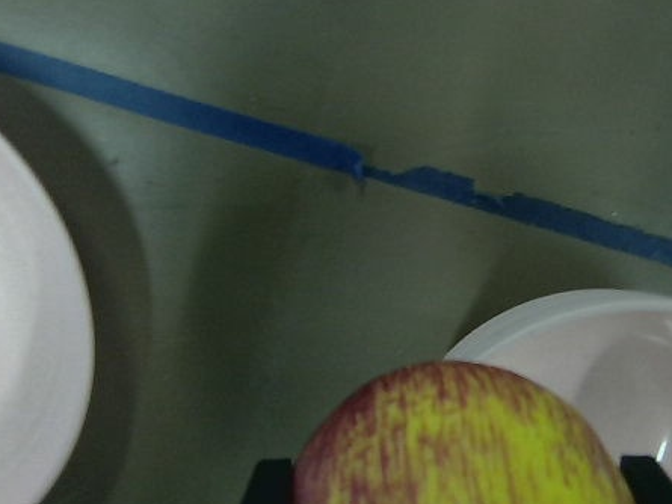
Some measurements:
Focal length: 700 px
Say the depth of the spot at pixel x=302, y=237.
~246 mm.
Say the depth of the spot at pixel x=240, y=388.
~261 mm.
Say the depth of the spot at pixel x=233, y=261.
~249 mm.
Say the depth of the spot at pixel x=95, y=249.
~248 mm.
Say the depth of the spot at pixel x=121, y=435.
~266 mm.
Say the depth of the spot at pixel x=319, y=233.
~246 mm.
